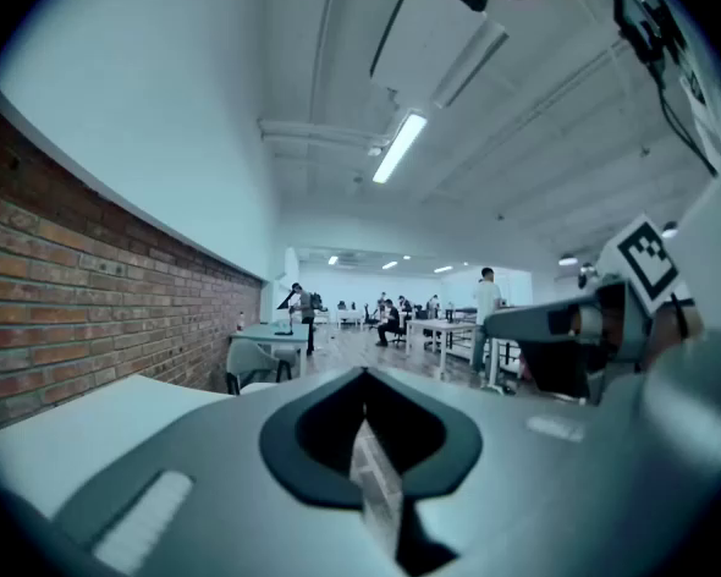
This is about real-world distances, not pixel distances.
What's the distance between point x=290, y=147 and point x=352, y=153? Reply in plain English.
About 2.8 feet.
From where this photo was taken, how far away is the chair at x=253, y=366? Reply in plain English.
Estimated at 4.6 feet.
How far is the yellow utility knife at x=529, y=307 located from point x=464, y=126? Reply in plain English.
No yellow utility knife in view, so I can't say.
